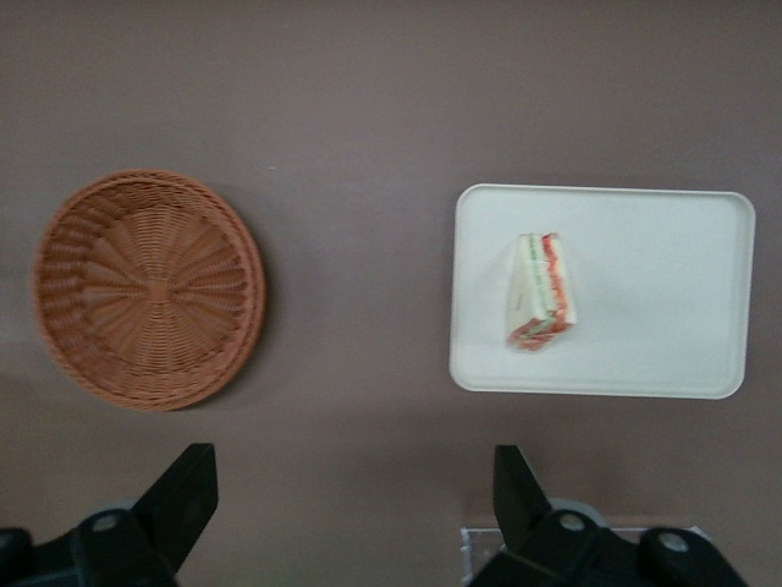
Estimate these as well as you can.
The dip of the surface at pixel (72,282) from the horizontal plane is 50 deg.
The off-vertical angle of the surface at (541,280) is 43 deg.
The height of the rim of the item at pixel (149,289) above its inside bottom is 4 cm.
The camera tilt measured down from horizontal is 88 deg.
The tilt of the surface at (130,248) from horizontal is 3 deg.
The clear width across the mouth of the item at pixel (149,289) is 27 cm.
